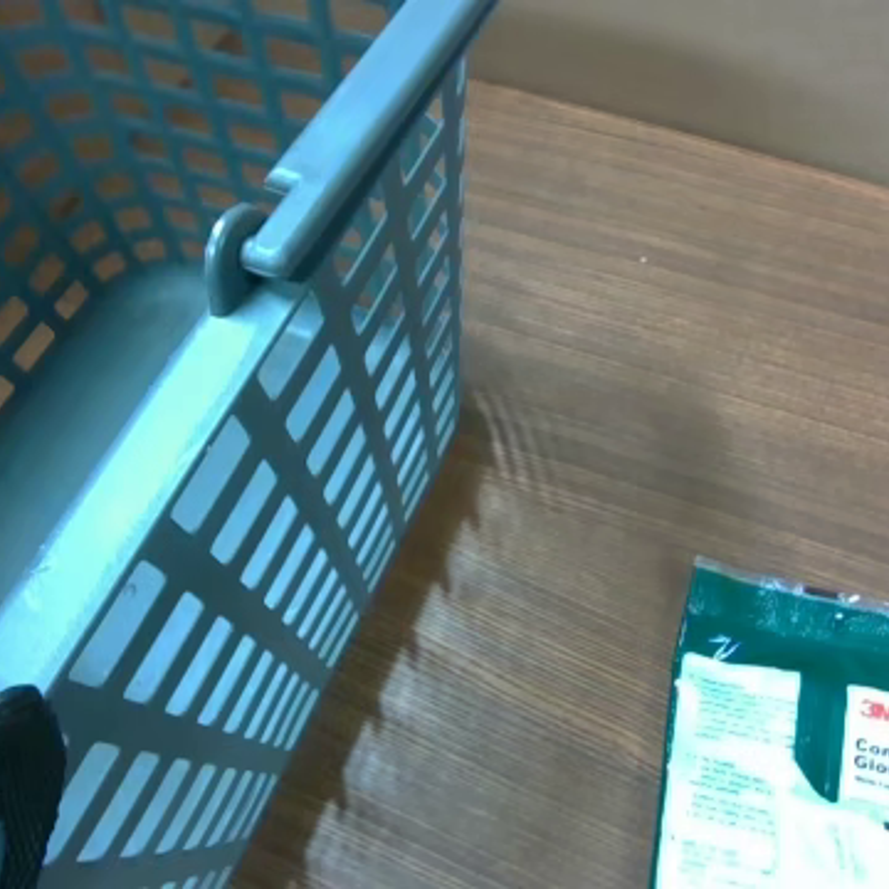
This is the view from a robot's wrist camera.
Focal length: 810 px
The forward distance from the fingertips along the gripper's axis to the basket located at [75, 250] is thirty-seven centimetres.
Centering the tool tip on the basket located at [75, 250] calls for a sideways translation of twenty-two centimetres left.
